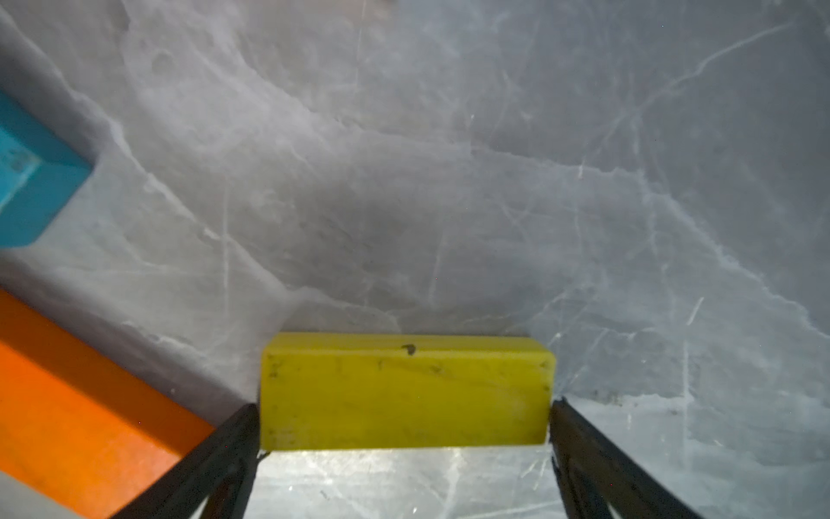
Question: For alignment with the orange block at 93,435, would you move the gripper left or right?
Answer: Left, I think.

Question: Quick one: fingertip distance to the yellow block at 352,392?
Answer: 2.3 cm from the fingertips.

